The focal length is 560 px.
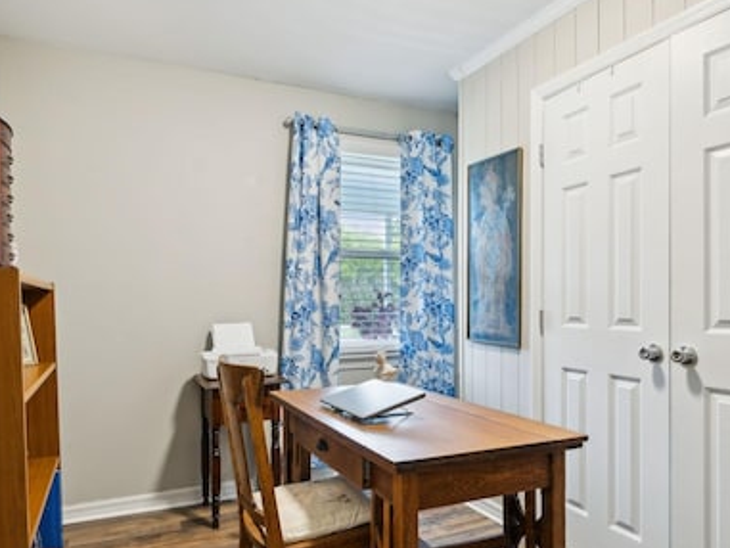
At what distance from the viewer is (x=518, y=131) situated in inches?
114

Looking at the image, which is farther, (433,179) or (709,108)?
(433,179)

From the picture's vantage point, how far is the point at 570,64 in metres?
2.62

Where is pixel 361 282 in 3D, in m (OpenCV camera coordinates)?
(-0.03, 0.07, 3.70)

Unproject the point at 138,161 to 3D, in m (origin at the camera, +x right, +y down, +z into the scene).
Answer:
(-1.25, -0.61, 3.08)

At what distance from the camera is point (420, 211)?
369cm

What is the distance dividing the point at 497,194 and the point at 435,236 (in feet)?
2.48

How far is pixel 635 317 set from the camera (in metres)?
2.23

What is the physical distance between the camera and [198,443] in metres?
3.11

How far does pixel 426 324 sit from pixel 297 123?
1.48 meters

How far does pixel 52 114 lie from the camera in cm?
291

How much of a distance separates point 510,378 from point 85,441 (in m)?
2.29

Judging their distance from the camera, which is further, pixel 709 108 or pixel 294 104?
pixel 294 104

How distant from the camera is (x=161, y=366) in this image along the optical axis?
3066mm

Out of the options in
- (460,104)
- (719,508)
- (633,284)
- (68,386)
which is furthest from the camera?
(460,104)

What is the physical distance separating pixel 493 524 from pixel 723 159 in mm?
1986

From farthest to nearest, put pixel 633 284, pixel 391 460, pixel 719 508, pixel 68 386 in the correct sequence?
pixel 68 386
pixel 633 284
pixel 719 508
pixel 391 460

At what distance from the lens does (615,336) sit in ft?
7.52

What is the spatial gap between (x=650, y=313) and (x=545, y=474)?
964 millimetres

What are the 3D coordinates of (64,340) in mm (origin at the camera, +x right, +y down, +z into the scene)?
(-1582, 351, 2851)

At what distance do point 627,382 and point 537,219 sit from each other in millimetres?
882

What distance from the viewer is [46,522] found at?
6.49 feet

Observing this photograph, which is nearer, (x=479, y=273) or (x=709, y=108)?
(x=709, y=108)
